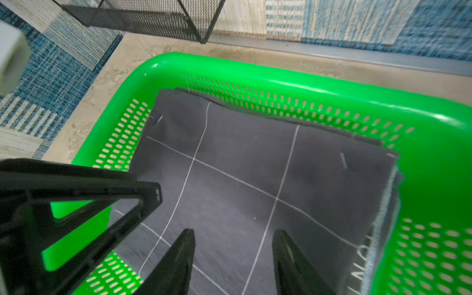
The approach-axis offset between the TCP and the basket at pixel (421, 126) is 6 cm.
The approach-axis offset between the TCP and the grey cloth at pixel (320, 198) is 5 cm.
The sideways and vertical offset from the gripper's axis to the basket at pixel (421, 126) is 14 cm right and 4 cm up.
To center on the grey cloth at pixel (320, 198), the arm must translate right.
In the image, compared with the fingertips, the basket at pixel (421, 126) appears higher.
